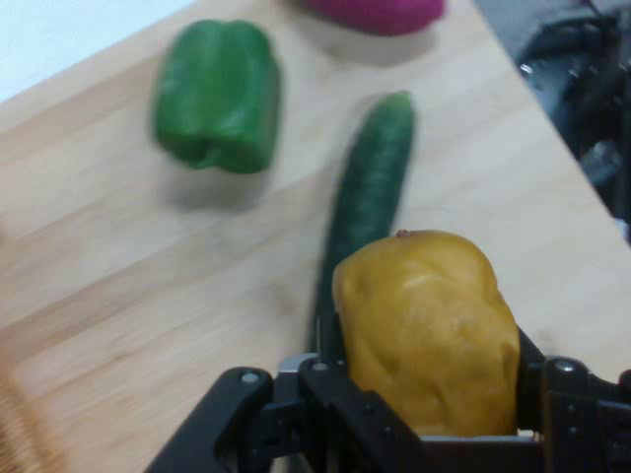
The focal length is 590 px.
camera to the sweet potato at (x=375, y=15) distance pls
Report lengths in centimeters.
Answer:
~36 cm
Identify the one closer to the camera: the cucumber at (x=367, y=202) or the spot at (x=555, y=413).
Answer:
The spot at (x=555, y=413)
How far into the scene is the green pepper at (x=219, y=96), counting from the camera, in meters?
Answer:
~0.32 m
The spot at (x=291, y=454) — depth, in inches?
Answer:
~5 in
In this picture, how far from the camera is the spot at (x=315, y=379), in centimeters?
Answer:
~13 cm
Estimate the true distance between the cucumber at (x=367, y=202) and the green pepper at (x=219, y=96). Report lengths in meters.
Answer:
~0.10 m
